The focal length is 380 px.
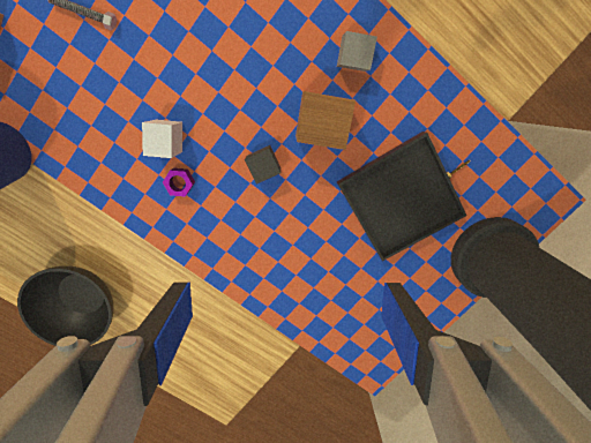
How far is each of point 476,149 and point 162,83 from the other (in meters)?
0.32

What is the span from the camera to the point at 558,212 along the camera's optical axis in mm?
417

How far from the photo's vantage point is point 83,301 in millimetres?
436

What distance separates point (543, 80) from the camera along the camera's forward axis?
0.38 m

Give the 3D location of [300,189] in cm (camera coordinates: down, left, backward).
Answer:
(-3.3, -0.5, -40.2)

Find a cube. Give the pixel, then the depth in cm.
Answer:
[262,164], 36.6 cm

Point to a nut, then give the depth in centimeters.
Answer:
(171, 186), 38.8 centimeters

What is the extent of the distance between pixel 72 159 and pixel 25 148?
0.04 meters

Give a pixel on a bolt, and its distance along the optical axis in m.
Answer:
(457, 169), 0.394 m

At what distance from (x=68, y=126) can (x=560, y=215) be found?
1.704 ft

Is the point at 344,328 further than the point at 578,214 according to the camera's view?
No

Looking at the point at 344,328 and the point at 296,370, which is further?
the point at 296,370

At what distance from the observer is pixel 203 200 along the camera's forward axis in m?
0.40

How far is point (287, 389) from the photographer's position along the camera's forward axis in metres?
1.56

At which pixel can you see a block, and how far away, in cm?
(324, 120), 32.8 cm

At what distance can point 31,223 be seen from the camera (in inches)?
16.10

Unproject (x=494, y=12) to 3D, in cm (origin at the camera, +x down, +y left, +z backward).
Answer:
(-19.4, -18.4, -35.5)

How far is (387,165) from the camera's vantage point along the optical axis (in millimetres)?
393

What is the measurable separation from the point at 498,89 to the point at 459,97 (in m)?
0.04

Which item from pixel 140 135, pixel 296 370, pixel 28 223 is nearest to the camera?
pixel 140 135

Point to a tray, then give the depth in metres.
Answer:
[403,196], 0.404 metres

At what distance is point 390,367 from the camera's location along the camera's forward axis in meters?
0.48
